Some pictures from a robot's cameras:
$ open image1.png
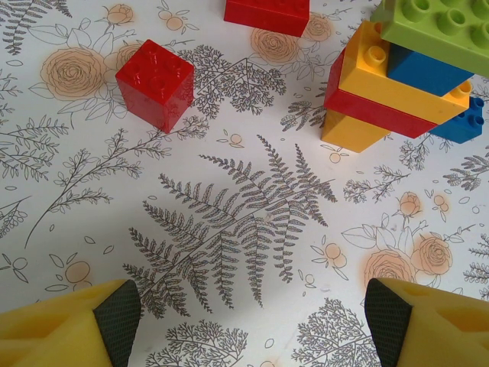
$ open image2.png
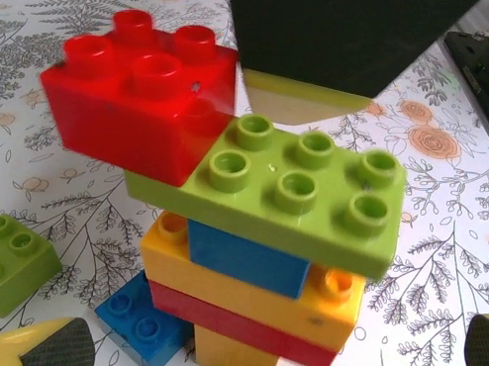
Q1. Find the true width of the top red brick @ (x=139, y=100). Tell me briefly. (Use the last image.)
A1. 3.9cm wide.

